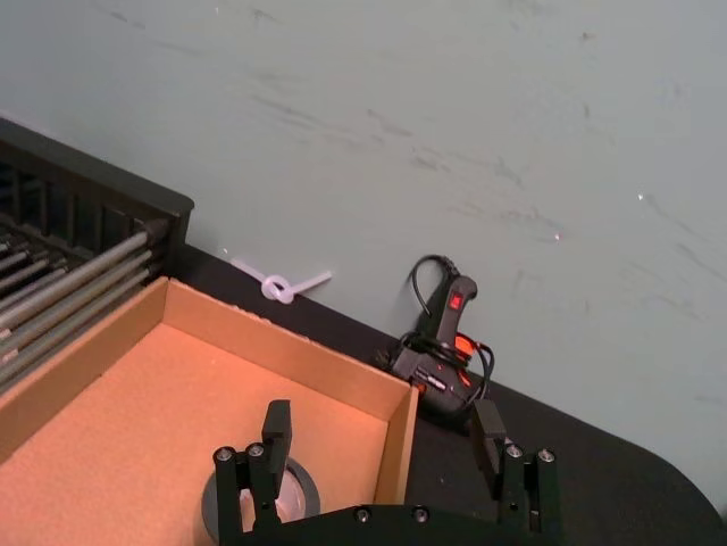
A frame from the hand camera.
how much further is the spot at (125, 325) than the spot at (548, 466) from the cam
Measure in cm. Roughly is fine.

14 cm

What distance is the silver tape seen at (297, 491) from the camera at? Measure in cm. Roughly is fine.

23 cm

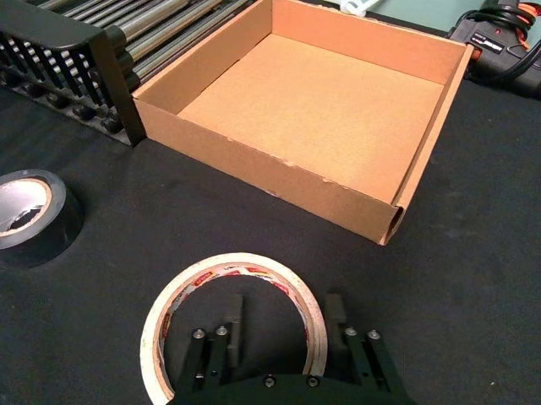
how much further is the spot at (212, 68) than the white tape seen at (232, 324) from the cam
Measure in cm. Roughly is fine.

14 cm

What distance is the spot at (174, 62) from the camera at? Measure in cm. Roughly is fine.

26 cm

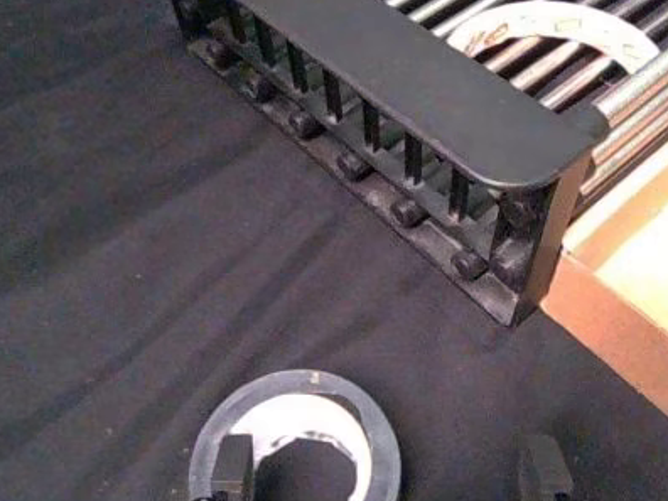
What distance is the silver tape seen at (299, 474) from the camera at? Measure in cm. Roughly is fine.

21 cm

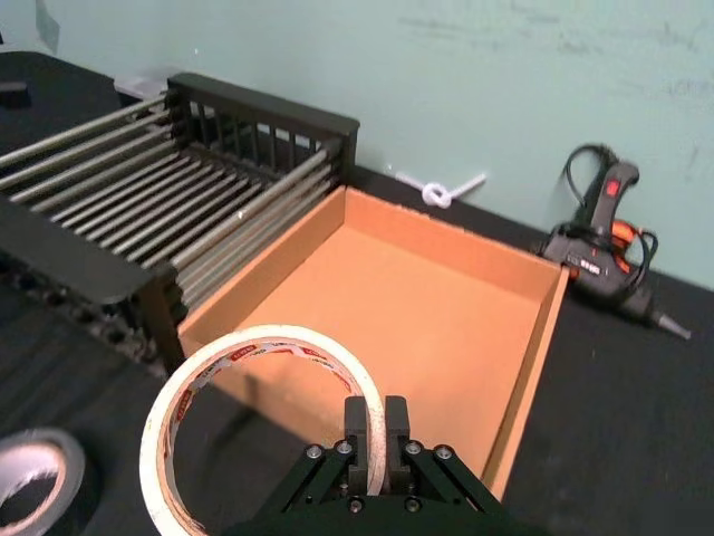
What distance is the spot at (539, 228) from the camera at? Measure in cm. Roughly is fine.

43 cm

